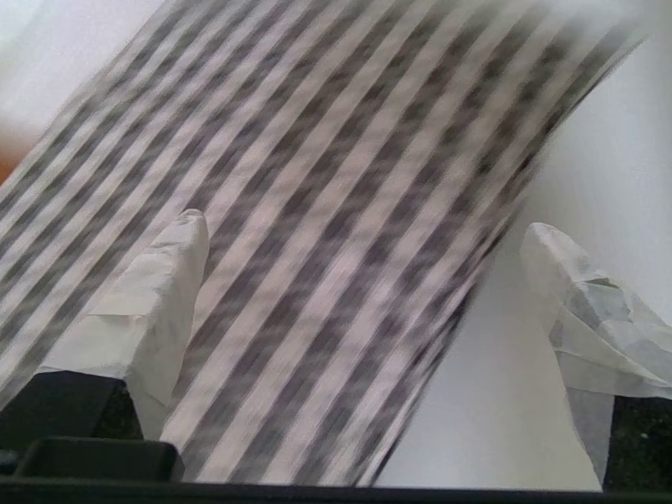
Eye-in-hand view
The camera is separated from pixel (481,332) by 26.5 centimeters.
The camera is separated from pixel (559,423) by 23.5 centimeters.
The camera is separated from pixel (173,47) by 26.4 centimeters.
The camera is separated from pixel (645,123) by 31.4 centimeters.
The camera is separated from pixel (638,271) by 26.7 centimeters.
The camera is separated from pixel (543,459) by 22.8 centimeters.
